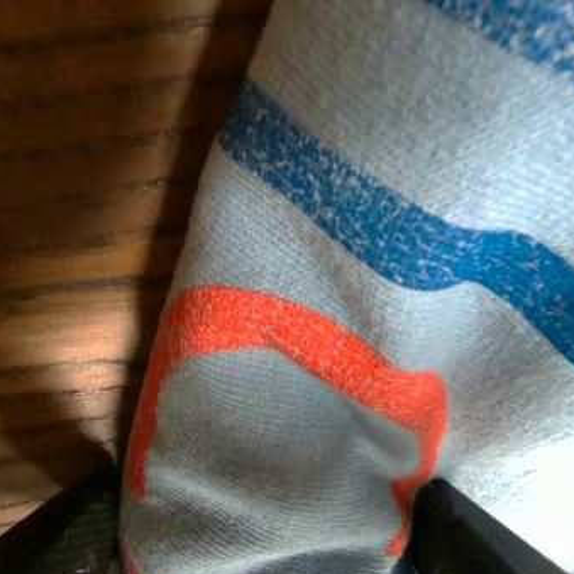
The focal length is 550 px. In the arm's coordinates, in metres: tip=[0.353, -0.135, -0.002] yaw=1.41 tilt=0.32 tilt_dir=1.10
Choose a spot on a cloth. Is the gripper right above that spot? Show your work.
Cloth: pixel (486, 307)
Going straight down, the gripper lands at: (262, 501)
Error right in the picture ≈ 0.028 m
Error up in the picture ≈ 0.040 m
Picture right, in the arm's axes = (cos(yaw), sin(yaw)) = (cos(1.41), sin(1.41)) = (0.160, 0.987)
Picture up, in the arm's axes = (-sin(yaw), cos(yaw)) = (-0.987, 0.160)
Move = error right × picture right + error up × picture up = 0.028 × (0.160, 0.987) + 0.040 × (-0.987, 0.160) = (-0.035, 0.034) m
New position = tip + move = (0.353, -0.135) + (-0.035, 0.034) = (0.318, -0.101) m
Distance to move = √((-0.035)² + 0.034²) = 0.049 m
Lined up (within 0.02 m)? 0.049 ≥ 0.02, so no
